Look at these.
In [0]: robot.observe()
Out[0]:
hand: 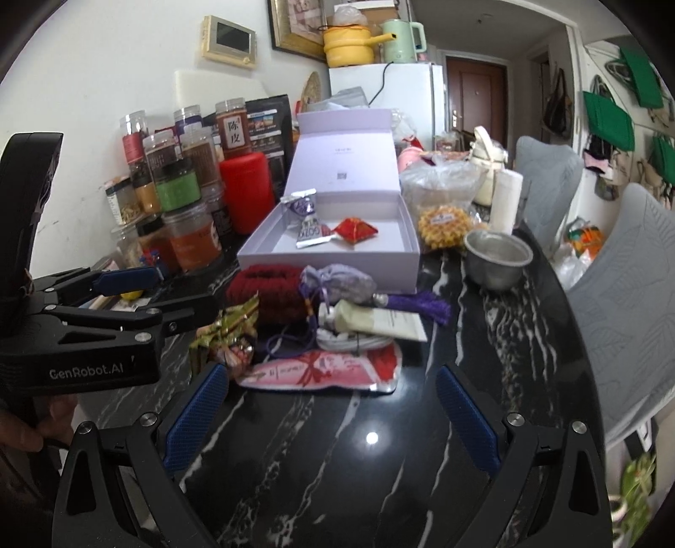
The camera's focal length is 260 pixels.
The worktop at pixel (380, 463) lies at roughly 0.157 metres from the camera.
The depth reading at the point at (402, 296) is 0.298 metres.
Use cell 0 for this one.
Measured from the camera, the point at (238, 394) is 0.215 metres away.
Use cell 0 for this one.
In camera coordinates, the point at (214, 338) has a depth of 0.204 metres.
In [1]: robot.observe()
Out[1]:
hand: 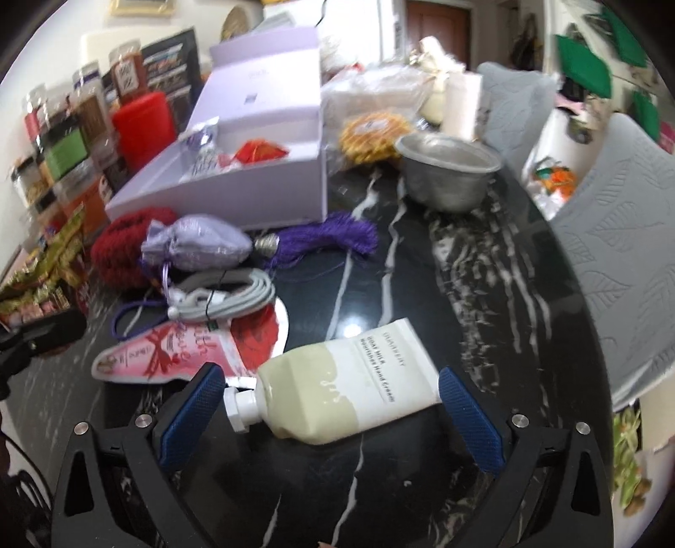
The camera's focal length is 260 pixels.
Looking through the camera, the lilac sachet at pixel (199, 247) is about 0.140 metres away.
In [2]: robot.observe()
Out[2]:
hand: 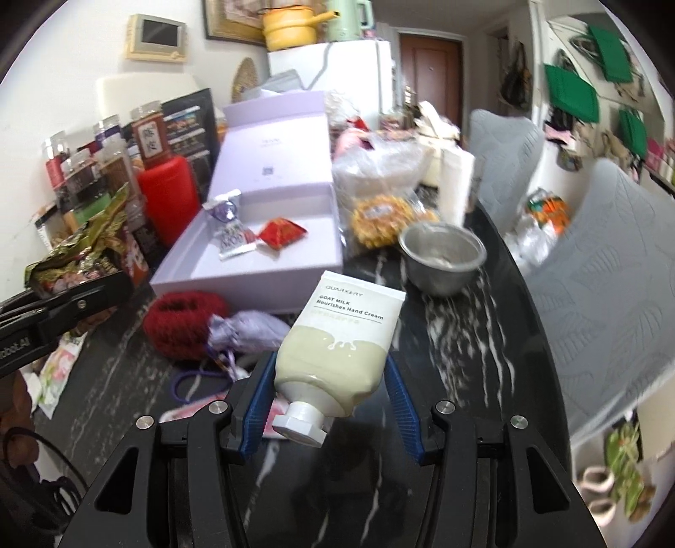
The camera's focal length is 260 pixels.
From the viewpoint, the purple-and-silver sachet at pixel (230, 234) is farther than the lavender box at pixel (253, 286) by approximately 0.104 metres.
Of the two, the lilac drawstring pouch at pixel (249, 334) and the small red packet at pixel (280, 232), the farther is the small red packet.
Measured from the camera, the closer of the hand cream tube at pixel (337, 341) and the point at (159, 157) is the hand cream tube at pixel (337, 341).
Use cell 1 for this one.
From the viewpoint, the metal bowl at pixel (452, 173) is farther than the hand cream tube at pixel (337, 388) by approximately 0.060 metres.
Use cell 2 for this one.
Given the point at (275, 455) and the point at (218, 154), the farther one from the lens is the point at (218, 154).
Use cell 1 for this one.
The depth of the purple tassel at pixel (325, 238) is 0.186 metres.
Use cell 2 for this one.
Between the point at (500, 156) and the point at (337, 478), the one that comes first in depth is the point at (337, 478).
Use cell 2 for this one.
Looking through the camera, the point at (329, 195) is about 0.410 metres away.
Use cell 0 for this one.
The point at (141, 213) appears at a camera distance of 0.386 metres.
